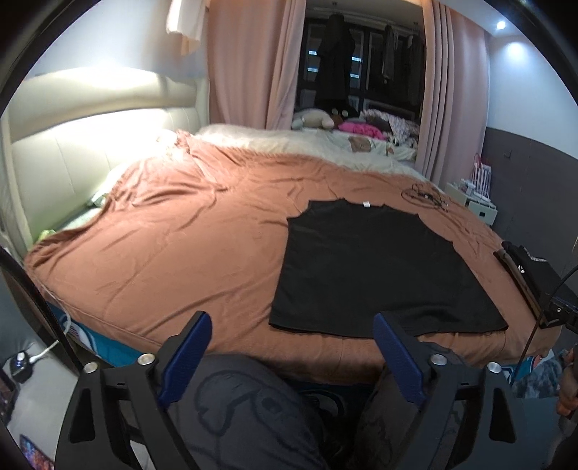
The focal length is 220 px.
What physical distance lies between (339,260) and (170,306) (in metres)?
0.336

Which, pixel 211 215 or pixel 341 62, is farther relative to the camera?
pixel 341 62

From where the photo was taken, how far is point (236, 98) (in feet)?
4.617

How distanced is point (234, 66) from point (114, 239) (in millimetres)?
1565

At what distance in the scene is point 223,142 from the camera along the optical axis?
111.4cm

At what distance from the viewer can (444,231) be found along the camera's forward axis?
0.646 meters

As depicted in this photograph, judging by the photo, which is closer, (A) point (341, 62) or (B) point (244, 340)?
(B) point (244, 340)

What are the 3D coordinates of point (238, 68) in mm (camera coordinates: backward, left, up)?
(-1238, 382, 1374)

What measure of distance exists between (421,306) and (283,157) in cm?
99.6

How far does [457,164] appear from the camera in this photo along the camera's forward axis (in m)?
1.381

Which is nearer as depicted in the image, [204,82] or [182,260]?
[182,260]

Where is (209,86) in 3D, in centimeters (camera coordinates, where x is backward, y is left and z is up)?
(-133.9, 63.7, 130.3)

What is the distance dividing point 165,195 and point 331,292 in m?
0.670

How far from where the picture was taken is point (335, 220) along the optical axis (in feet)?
2.066

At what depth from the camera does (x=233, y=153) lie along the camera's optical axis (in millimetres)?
1049

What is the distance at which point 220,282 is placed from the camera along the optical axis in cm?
38.3

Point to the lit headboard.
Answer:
(72,159)

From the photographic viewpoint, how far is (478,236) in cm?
63.8

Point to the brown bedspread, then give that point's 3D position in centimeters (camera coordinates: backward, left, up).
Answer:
[188,231], at (-52.4, 25.7, 4.5)
